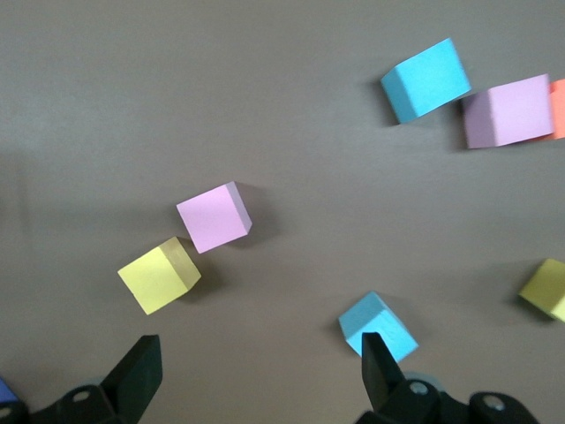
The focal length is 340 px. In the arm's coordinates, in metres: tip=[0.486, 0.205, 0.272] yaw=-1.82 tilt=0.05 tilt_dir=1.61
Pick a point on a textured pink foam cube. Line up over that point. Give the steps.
Textured pink foam cube: at (216, 218)
Where the gripper would land: (284, 231)
Gap right in the picture ≈ -0.071 m
Gap up in the picture ≈ 0.026 m
Picture right, in the arm's axes = (cos(yaw), sin(yaw)) = (cos(-1.82), sin(-1.82)) = (-0.247, -0.969)
Picture up, in the arm's axes = (-sin(yaw), cos(yaw)) = (0.969, -0.247)
Move = gap right * picture right + gap up * picture up = -0.071 * (-0.247, -0.969) + 0.026 * (0.969, -0.247) = (0.043, 0.062) m
New position = tip + move = (0.486, 0.205) + (0.043, 0.062) = (0.529, 0.267) m
Length of the move = sqrt(0.043^2 + 0.062^2) = 0.075 m
Lined up before moving (within 0.02 m)? 0.075 >= 0.02, so no
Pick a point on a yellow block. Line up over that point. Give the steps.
Yellow block: at (163, 274)
Where the gripper would land: (284, 231)
Gap right in the picture ≈ -0.134 m
Gap up in the picture ≈ -0.037 m
Picture right, in the arm's axes = (cos(yaw), sin(yaw)) = (cos(-1.82), sin(-1.82)) = (-0.247, -0.969)
Picture up, in the arm's axes = (-sin(yaw), cos(yaw)) = (0.969, -0.247)
Move = gap right * picture right + gap up * picture up = -0.134 * (-0.247, -0.969) + (-0.037) * (0.969, -0.247) = (-0.003, 0.139) m
New position = tip + move = (0.486, 0.205) + (-0.003, 0.139) = (0.483, 0.344) m
Length of the move = sqrt((-0.003)^2 + 0.139^2) = 0.139 m
Lined up before moving (within 0.02 m)? 0.139 >= 0.02, so no
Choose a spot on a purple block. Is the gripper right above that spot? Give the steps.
Purple block: at (508, 114)
Where the gripper would land: (284, 231)
Gap right in the picture ≈ 0.242 m
Gap up in the picture ≈ 0.135 m
Picture right, in the arm's axes = (cos(yaw), sin(yaw)) = (cos(-1.82), sin(-1.82)) = (-0.247, -0.969)
Picture up, in the arm's axes = (-sin(yaw), cos(yaw)) = (0.969, -0.247)
Move = gap right * picture right + gap up * picture up = 0.242 * (-0.247, -0.969) + 0.135 * (0.969, -0.247) = (0.071, -0.268) m
New position = tip + move = (0.486, 0.205) + (0.071, -0.268) = (0.557, -0.063) m
Length of the move = sqrt(0.071^2 + (-0.268)^2) = 0.277 m
Lined up (within 0.02 m)? 0.277 >= 0.02, so no
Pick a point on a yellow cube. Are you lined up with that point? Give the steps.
Yellow cube: at (544, 291)
Where the gripper would land: (284, 231)
Gap right in the picture ≈ 0.316 m
Gap up in the picture ≈ -0.070 m
Picture right, in the arm's axes = (cos(yaw), sin(yaw)) = (cos(-1.82), sin(-1.82)) = (-0.247, -0.969)
Picture up, in the arm's axes = (-sin(yaw), cos(yaw)) = (0.969, -0.247)
Move = gap right * picture right + gap up * picture up = 0.316 * (-0.247, -0.969) + (-0.070) * (0.969, -0.247) = (-0.146, -0.289) m
New position = tip + move = (0.486, 0.205) + (-0.146, -0.289) = (0.340, -0.084) m
Length of the move = sqrt((-0.146)^2 + (-0.289)^2) = 0.324 m
Lined up (within 0.02 m)? 0.324 >= 0.02, so no
